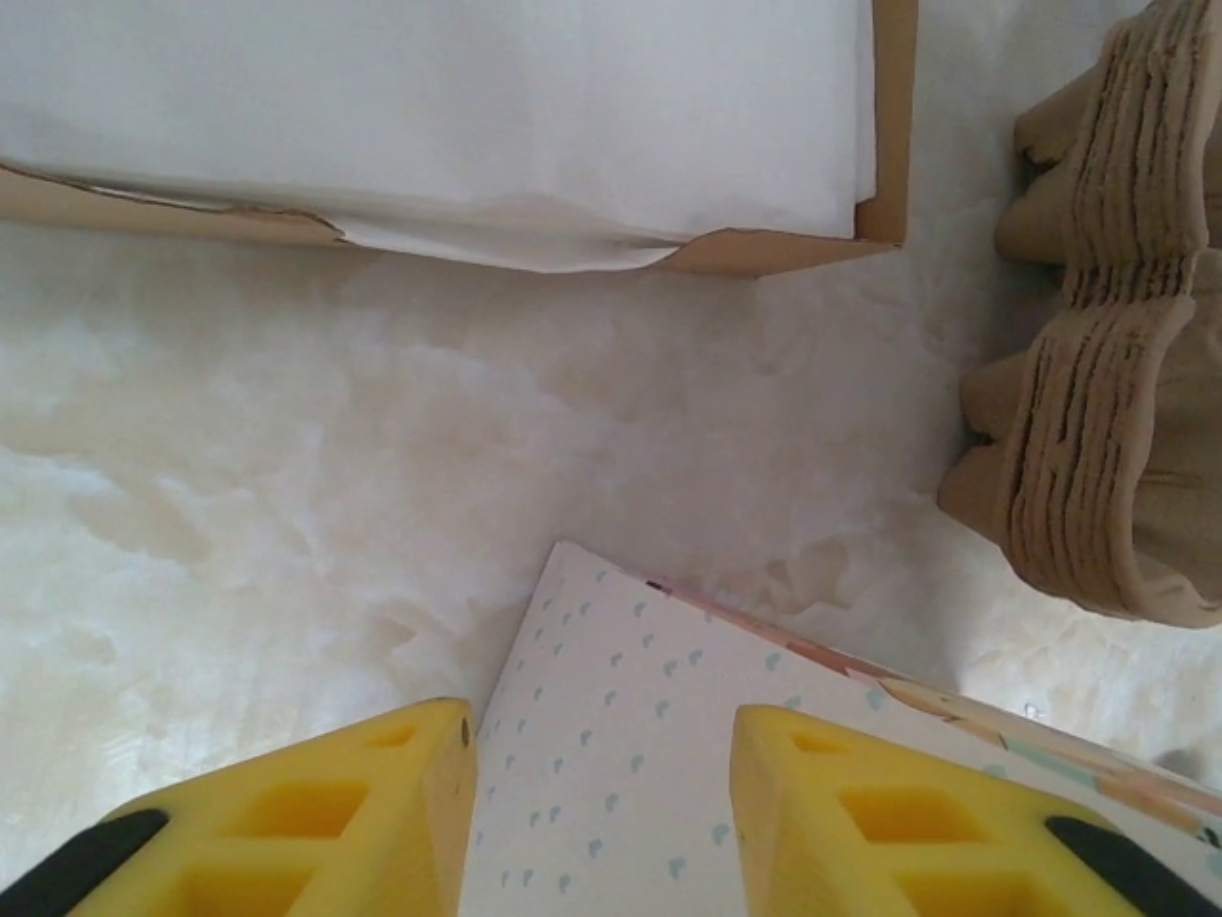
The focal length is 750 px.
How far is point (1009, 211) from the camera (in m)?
0.30
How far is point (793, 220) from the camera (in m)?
0.19
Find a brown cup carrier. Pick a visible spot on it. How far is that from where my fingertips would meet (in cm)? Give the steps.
Where the fingertips would meet: at (604, 739), depth ≈ 9.4 cm
Brown cup carrier: at (1093, 486), depth ≈ 22.5 cm
Forward = object depth − fingertip depth = 22.5 − 9.4 = 13.1 cm
Right of the fingertips ≈ 14.9 cm
Down from the fingertips ≈ -2.8 cm
Distance = √(forward² + right² + down²) = √(13.1² + 14.9² + (-2.8)²) = 20.0 cm
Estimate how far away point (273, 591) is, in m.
0.18
